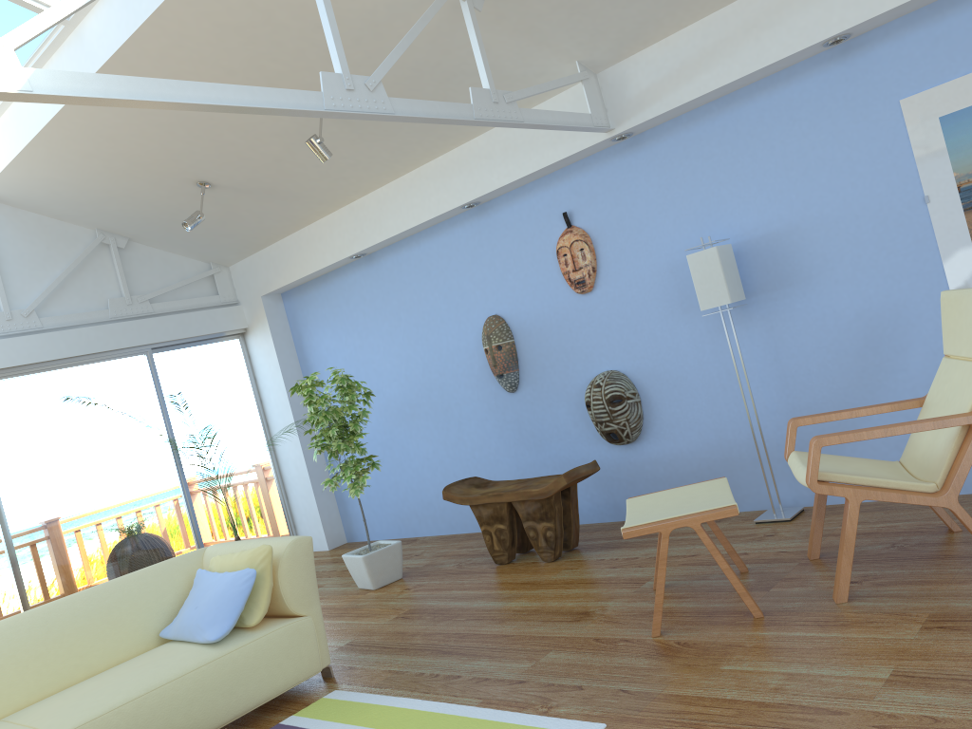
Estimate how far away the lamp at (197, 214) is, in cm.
578.6
